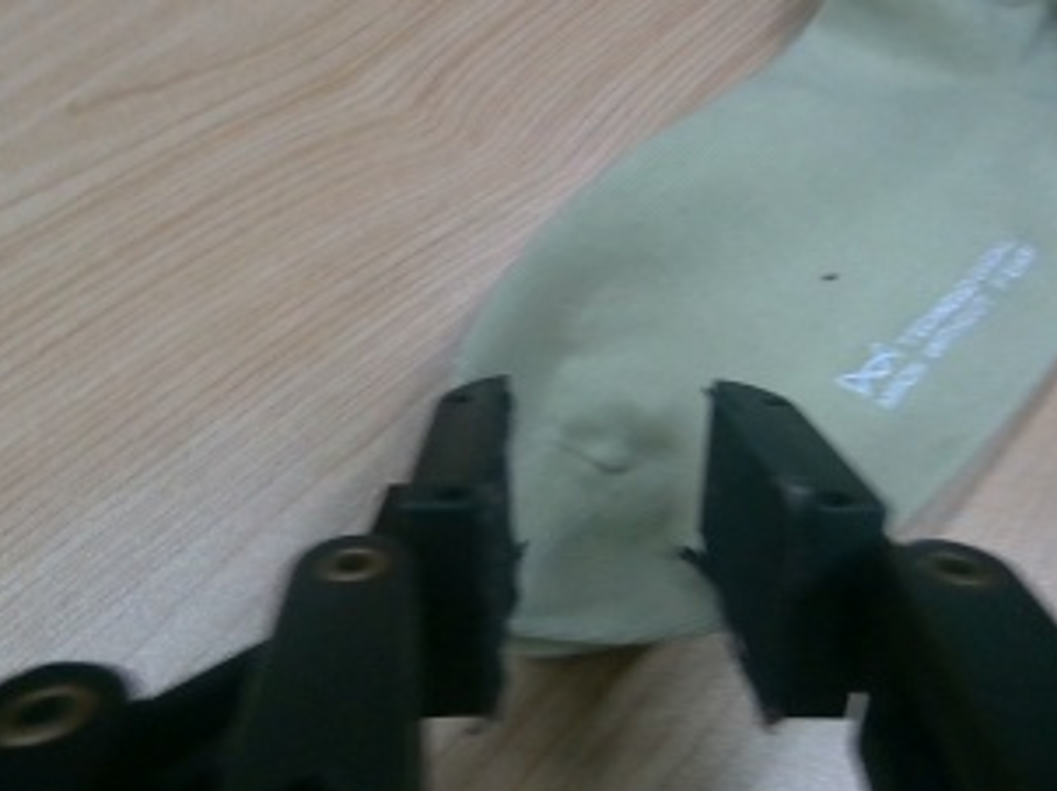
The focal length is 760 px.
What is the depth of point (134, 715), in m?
0.059
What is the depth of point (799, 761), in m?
0.108
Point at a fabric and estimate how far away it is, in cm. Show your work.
Location: (862, 243)
Endpoints: (703, 114), (974, 453)
Size in the image = sqrt((974 - 703)^2 + (453 - 114)^2) = 434 px
Actual size: about 8.1 cm
Distance from the camera = focal length * actual size / size in the image = 760 * 8.1 / 434 = 14.2 cm
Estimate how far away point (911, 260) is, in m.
0.140
